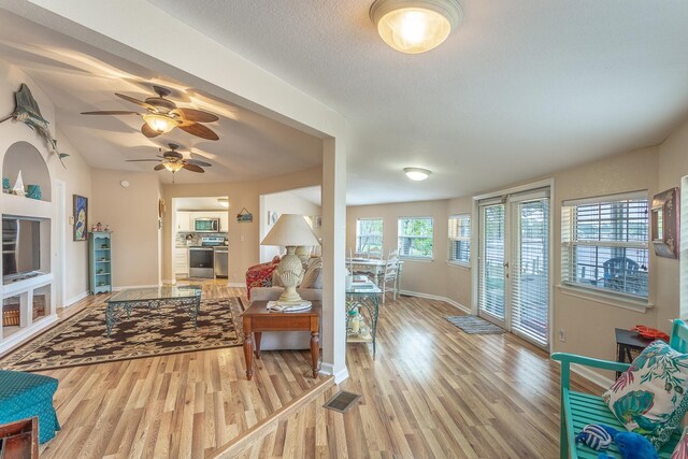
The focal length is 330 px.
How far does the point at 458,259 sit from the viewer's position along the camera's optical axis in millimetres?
5980

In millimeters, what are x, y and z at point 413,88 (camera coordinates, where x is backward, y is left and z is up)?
(-1956, -414, 840)

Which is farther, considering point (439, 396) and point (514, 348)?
point (514, 348)

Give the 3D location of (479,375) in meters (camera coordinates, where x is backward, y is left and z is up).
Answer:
(-2.98, -1.24, -1.33)

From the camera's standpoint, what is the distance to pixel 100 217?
6.50 m

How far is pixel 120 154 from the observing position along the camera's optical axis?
581cm

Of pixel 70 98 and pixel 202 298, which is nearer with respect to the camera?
pixel 70 98

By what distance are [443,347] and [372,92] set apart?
289 centimetres

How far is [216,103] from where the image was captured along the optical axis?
3.31 m

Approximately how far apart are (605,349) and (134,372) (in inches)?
162

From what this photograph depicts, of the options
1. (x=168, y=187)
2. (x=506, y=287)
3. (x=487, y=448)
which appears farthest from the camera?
(x=168, y=187)

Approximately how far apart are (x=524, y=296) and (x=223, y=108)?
421cm

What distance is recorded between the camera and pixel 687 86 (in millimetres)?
1652

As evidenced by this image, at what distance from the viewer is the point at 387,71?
1792 mm

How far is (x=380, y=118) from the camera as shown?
8.17ft

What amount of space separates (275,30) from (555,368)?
3.71 metres

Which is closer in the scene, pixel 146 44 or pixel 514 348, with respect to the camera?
pixel 146 44

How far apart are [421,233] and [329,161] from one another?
4538 mm

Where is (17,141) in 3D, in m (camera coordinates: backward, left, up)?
(-3.59, 3.57, 0.96)

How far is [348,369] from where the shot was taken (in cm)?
304

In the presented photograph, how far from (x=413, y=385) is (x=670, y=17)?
2.69 meters

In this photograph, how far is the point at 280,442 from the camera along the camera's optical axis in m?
2.00

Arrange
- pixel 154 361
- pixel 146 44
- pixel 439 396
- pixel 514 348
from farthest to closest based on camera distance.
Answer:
pixel 514 348 > pixel 154 361 > pixel 439 396 > pixel 146 44
